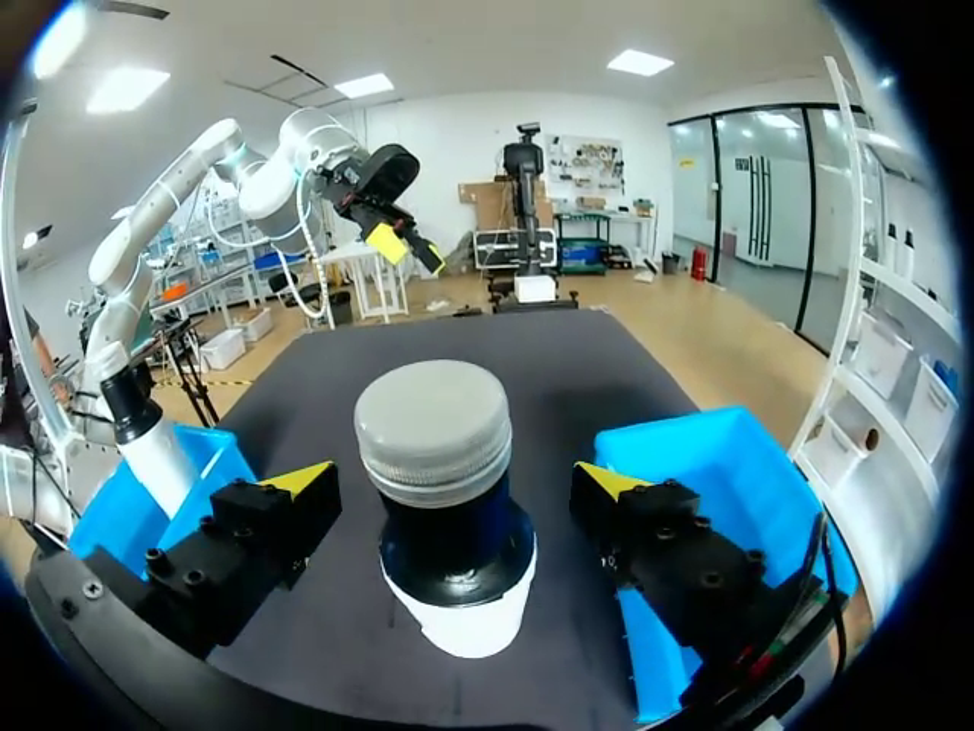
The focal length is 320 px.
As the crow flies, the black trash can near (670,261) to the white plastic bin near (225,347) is 199 inches.
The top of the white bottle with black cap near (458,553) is 8 inches above the tabletop.
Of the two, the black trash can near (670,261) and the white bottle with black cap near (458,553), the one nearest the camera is the white bottle with black cap.
